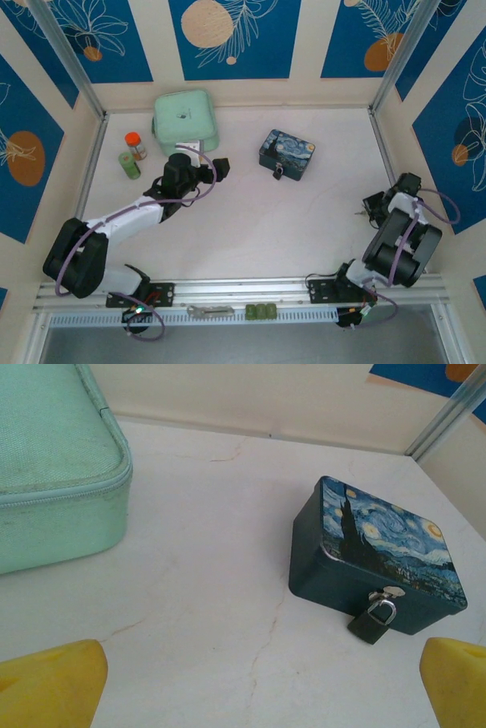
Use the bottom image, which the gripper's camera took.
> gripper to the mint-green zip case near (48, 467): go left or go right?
Left.
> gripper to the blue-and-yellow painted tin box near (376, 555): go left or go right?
Right.
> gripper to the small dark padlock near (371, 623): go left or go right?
Right.
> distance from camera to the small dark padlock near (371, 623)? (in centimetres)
32.4 cm.
